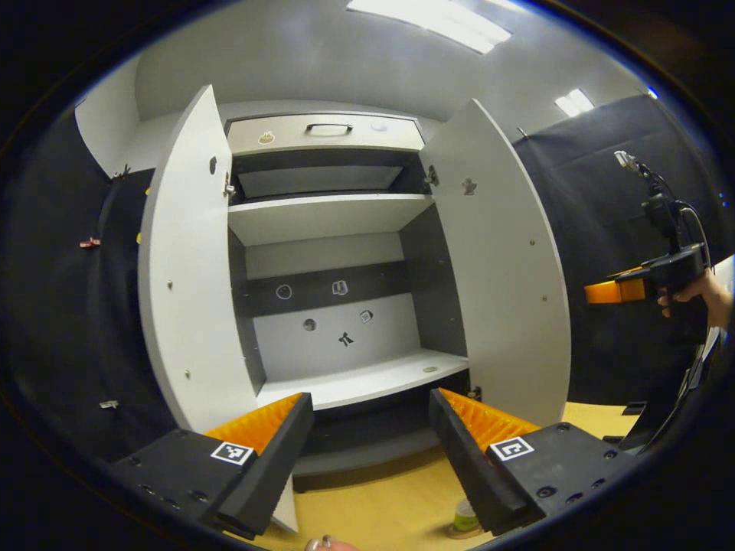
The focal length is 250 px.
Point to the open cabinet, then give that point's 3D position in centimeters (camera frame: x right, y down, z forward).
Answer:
[338, 253], at (-9.1, -7.7, 75.0)

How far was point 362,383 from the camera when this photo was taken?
512 millimetres

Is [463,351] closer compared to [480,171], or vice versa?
[480,171]

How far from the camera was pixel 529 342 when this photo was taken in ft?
1.110

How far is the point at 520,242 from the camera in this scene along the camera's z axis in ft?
1.120

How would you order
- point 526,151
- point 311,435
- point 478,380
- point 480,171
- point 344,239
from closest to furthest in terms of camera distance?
point 480,171 < point 478,380 < point 311,435 < point 344,239 < point 526,151

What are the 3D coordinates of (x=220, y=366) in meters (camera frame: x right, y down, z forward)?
(-0.203, 0.143, 0.274)

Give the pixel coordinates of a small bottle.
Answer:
(467, 520)

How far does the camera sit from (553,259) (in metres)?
0.282

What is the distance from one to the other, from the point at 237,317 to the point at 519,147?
153.2cm

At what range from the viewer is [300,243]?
0.725 m

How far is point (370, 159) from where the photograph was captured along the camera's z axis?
0.600 metres

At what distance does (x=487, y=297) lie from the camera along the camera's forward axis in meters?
0.438

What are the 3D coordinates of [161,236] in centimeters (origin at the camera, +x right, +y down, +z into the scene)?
(-20.5, -4.5, 17.8)

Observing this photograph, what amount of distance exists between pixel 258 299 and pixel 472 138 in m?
0.707

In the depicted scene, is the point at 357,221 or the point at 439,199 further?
the point at 357,221

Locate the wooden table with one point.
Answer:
[383, 506]

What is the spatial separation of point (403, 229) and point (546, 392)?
0.659 meters

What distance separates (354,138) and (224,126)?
1.190 ft

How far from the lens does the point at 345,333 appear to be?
2.326 ft
